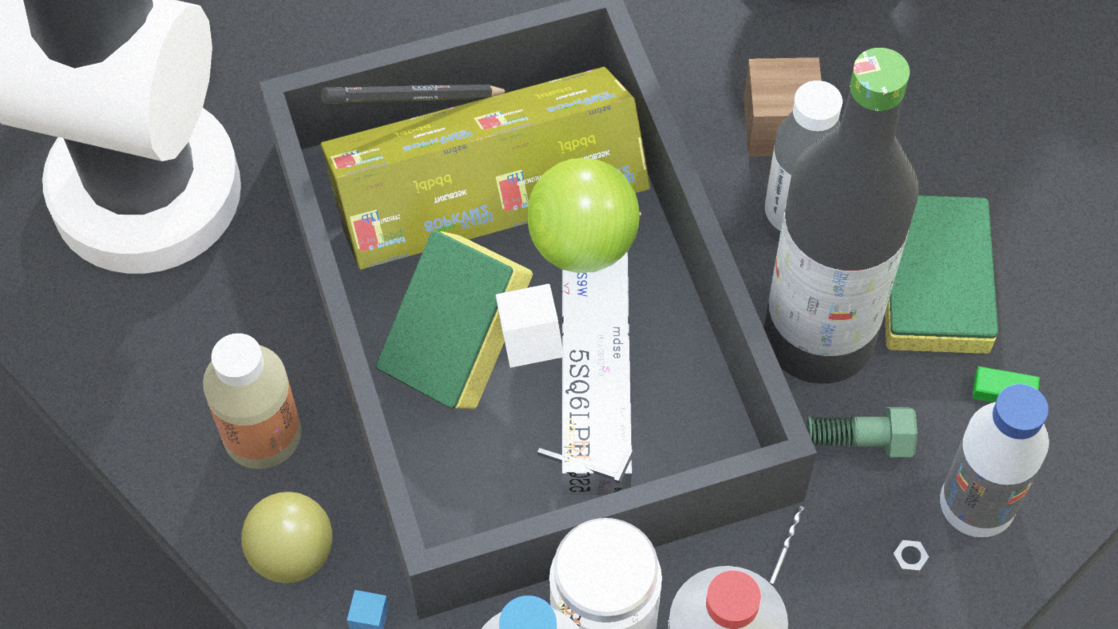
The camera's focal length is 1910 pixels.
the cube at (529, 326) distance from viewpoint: 120 cm
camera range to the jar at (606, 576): 108 cm
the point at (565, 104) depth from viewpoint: 129 cm
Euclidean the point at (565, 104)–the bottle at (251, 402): 29 cm
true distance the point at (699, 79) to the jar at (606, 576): 46 cm
